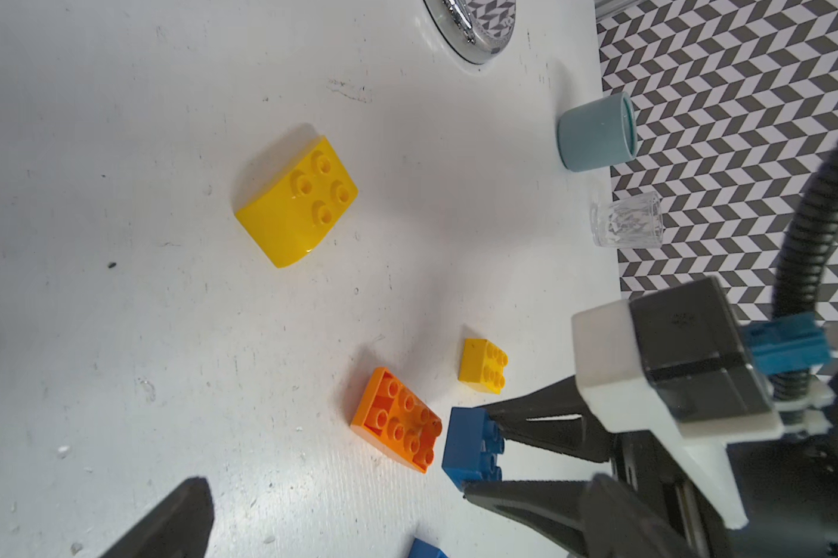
<question>A pointer held at the orange oblong brick at x=399, y=427 should indicate the blue connector at x=785, y=342. Which way in the image does it aim horizontally, left or right?</question>
<answer>Right</answer>
<question>Under the convention that brightness falls off with distance from the lens in a depth image, which object shows up more brightly, the blue connector at x=785, y=342 or the small yellow square at x=483, y=359?</question>
<answer>The blue connector</answer>
<question>If I tell someone standing where the camera is to look left of the blue connector at x=785, y=342 to find the small blue brick at x=475, y=444, is that correct advice?</question>
<answer>Yes</answer>
<question>Hand placement for shoving the small yellow square at x=483, y=359 toward the gripper: left or right side of it, from the camera's view?</question>
<answer>Right</answer>
<question>Switching sharp focus from the small yellow square at x=483, y=359 to the blue connector at x=785, y=342, should the focus distance move nearer or farther?</question>
<answer>Nearer</answer>
